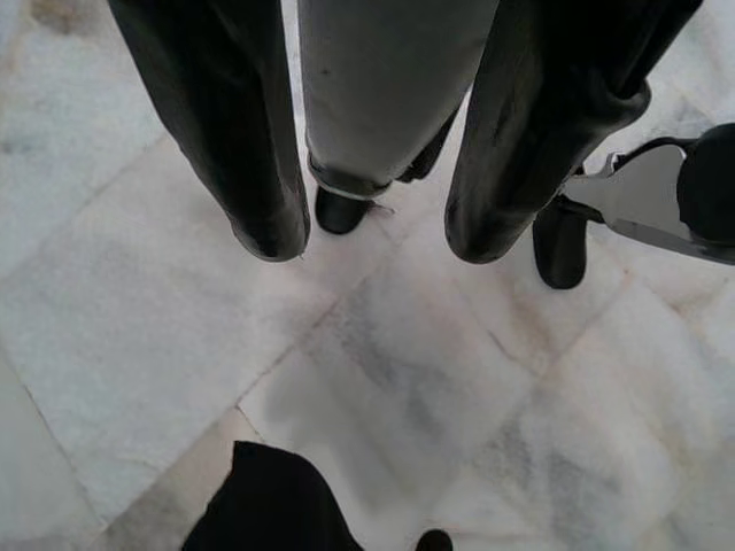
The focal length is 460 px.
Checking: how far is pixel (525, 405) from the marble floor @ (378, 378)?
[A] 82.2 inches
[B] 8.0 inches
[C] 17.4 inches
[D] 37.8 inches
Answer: [B]
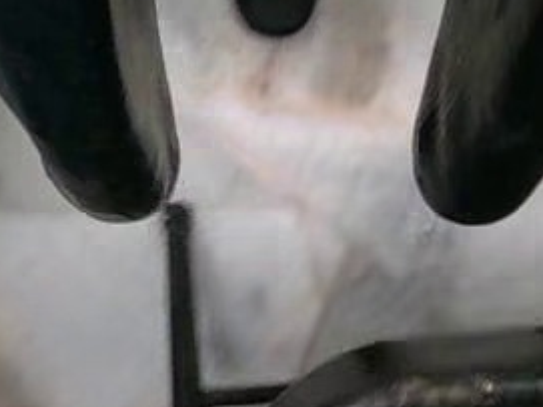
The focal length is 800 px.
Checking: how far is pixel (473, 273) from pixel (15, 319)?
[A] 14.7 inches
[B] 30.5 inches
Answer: [A]
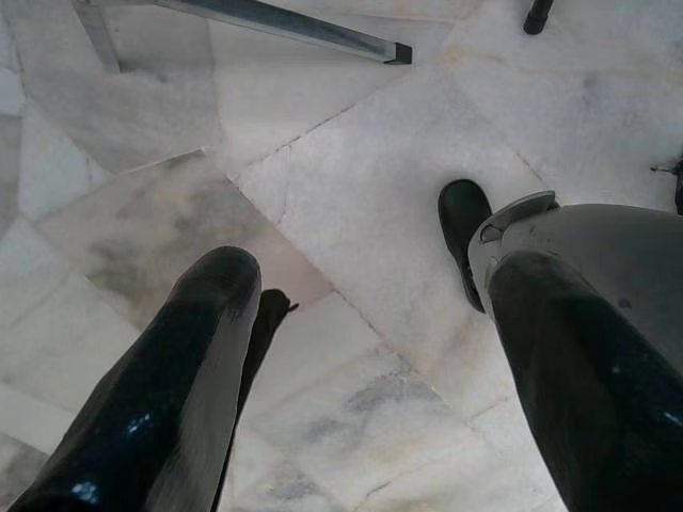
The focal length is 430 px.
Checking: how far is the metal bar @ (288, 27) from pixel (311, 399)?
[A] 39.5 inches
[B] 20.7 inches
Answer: [B]
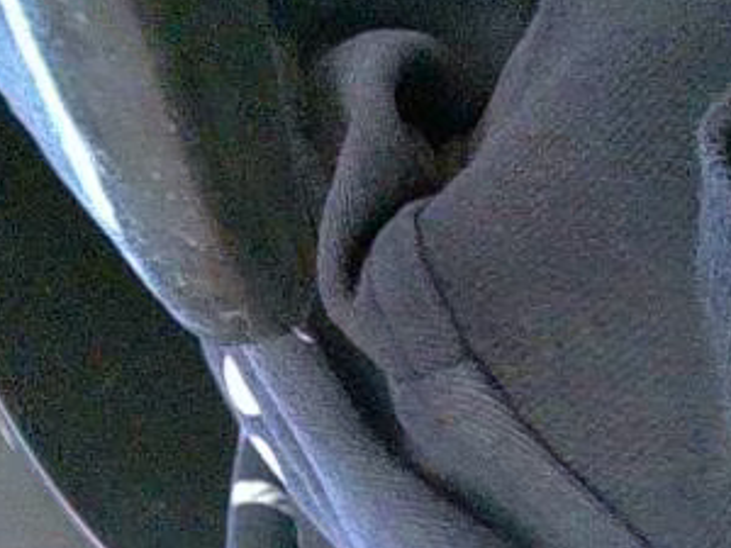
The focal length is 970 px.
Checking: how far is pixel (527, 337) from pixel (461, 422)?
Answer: 0.5 inches.
